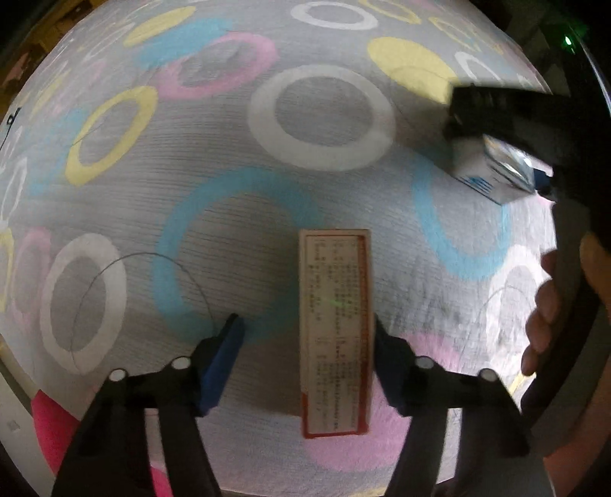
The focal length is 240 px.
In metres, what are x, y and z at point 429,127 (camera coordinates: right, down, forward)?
(0.099, -0.102, 0.144)

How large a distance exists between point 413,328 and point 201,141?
176 millimetres

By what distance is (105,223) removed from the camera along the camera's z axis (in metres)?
0.117

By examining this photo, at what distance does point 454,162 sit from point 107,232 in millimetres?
250

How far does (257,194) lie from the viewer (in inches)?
5.02

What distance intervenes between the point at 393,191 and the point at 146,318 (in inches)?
6.59

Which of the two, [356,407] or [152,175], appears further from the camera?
[152,175]

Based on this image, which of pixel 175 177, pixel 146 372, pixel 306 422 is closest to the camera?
pixel 306 422

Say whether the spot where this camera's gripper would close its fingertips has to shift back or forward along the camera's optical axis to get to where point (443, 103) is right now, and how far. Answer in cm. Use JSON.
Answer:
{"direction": "forward", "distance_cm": 2.0}

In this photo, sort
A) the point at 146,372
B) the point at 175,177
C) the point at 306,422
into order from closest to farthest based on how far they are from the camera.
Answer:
1. the point at 306,422
2. the point at 146,372
3. the point at 175,177

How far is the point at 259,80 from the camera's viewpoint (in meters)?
0.140

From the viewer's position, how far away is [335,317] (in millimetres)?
94

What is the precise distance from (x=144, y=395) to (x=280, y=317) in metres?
0.077

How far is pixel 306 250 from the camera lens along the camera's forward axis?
10.6cm

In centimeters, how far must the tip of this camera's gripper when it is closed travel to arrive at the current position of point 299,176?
8.1

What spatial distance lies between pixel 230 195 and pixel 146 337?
9.8cm

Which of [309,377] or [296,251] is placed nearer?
[309,377]

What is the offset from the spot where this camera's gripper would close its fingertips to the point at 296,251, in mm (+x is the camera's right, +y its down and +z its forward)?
(-3, -38, -6)

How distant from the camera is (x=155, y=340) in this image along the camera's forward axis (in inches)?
4.29

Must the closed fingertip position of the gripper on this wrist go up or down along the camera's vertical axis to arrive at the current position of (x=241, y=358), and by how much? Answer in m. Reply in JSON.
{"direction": "down", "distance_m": 0.019}

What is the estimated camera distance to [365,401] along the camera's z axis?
0.086 meters

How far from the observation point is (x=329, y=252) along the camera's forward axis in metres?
0.106

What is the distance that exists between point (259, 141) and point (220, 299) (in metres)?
0.097

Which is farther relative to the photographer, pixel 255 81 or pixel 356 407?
pixel 255 81

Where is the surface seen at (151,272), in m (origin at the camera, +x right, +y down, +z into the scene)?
(-0.088, 0.009, 0.116)

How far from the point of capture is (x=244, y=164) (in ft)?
0.425

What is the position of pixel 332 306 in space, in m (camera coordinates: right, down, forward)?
(0.012, 0.021, 0.096)
